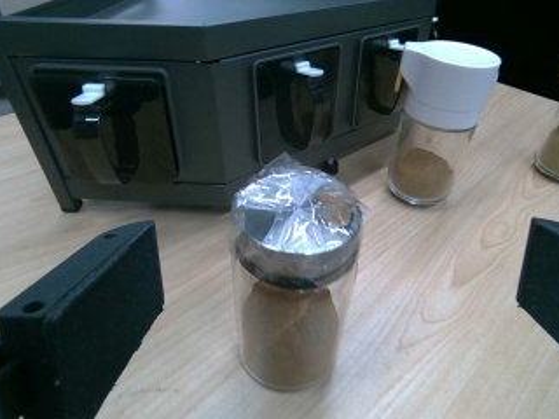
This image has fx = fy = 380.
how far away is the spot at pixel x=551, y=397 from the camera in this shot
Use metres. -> ~0.210 metres.
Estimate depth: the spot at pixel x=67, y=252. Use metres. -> ~0.294 metres.
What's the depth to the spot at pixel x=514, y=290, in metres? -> ~0.271 metres.
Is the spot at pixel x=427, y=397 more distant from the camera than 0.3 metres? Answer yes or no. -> No.
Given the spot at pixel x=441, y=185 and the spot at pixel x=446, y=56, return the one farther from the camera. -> The spot at pixel x=441, y=185.
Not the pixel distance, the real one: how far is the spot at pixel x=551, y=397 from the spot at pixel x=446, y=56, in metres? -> ~0.232 metres.
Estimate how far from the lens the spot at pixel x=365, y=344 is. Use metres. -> ~0.236 metres.
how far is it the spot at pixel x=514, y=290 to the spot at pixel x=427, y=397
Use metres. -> ~0.118 metres.
